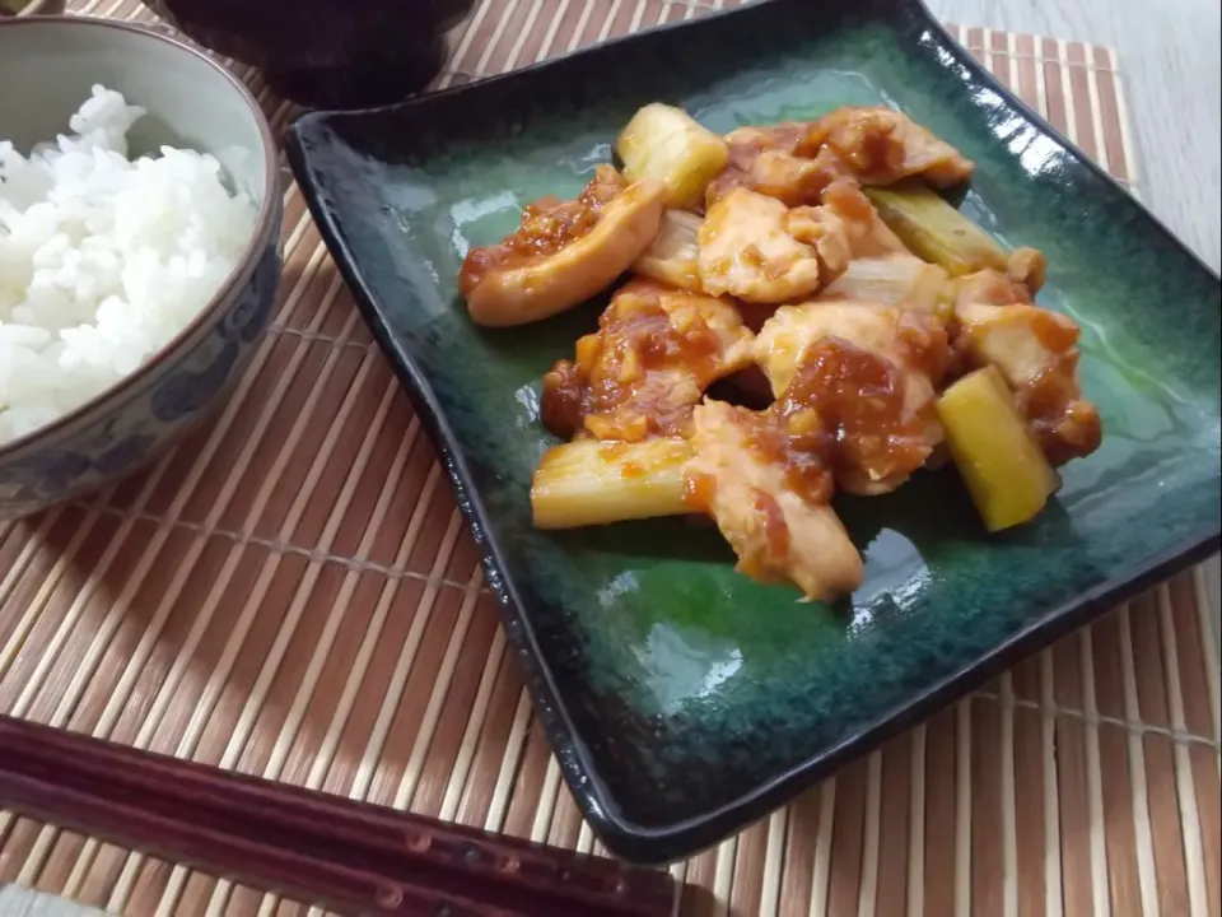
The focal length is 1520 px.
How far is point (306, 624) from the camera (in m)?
0.34
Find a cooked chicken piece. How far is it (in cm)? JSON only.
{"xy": [836, 156], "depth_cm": 39.6}
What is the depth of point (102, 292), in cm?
35.1
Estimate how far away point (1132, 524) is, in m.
0.35
